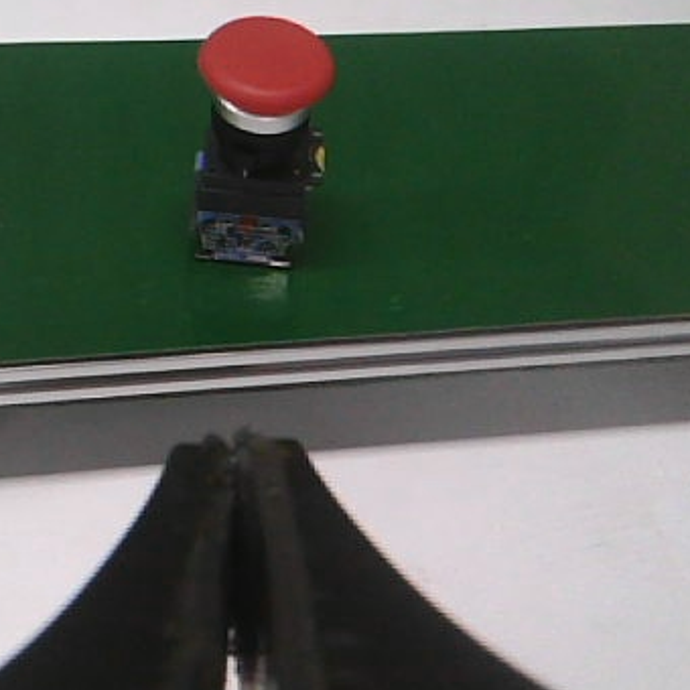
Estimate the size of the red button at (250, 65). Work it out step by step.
Actual size: about 3.7 cm
Endpoints: (199, 65), (333, 65)
Size in the image = 333 - 199 = 134 px
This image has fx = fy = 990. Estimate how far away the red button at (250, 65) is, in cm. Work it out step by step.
Distance = focal length * actual size / size in the image = 990 * 3.7 / 134 = 27.3 cm
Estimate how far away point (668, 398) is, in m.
0.390
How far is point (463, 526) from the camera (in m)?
0.349
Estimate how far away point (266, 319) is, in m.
0.311
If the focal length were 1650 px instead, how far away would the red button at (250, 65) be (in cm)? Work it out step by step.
Distance = focal length * actual size / size in the image = 1650 * 3.7 / 134 = 45.6 cm
